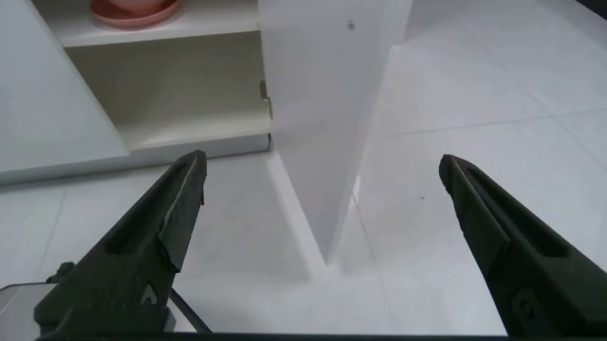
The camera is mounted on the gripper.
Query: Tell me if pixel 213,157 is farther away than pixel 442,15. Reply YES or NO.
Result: NO
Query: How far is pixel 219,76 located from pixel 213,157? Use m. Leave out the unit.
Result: 0.25
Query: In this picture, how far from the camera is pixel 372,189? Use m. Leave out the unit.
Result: 0.84
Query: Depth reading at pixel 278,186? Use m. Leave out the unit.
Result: 0.85
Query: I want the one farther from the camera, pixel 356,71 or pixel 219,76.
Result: pixel 219,76
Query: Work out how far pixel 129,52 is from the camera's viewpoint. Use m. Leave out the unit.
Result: 1.00
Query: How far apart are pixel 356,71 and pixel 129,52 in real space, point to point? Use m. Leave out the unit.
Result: 0.99
